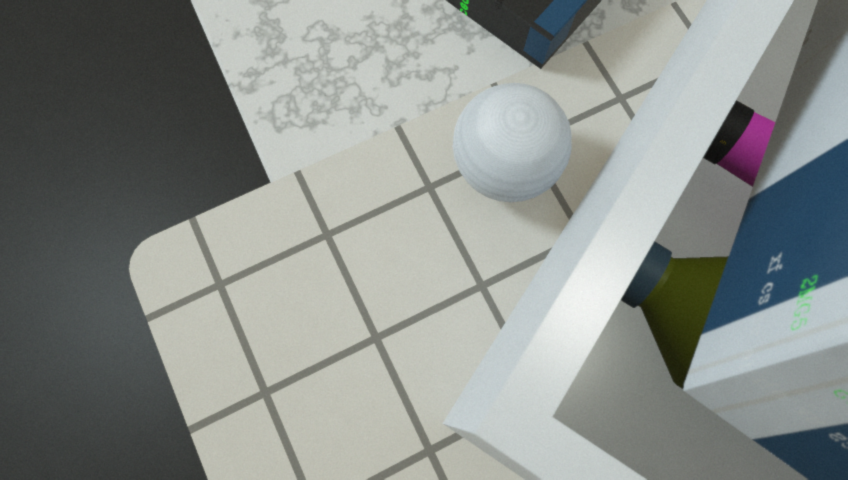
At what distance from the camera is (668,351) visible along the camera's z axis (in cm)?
26.9

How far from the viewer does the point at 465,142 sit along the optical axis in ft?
0.949

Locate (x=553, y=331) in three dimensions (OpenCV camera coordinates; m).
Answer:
(0.029, 0.020, 0.140)

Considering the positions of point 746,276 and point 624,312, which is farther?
point 624,312

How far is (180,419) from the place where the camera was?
44.26 inches

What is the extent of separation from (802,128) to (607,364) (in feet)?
0.541

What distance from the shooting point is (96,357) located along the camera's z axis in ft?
3.778

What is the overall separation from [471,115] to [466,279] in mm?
81

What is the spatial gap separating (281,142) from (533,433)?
24.4 centimetres

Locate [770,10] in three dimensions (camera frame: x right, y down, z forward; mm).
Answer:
(89, -59, 162)

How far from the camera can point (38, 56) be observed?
1314 mm

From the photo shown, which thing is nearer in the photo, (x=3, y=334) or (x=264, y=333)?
(x=264, y=333)

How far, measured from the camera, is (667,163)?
0.151 m

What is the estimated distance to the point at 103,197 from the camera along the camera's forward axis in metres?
1.233

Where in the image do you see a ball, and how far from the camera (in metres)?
(512, 142), 0.277 metres

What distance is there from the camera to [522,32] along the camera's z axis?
332 millimetres

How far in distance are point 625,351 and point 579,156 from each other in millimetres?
103

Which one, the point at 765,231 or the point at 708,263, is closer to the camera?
the point at 765,231
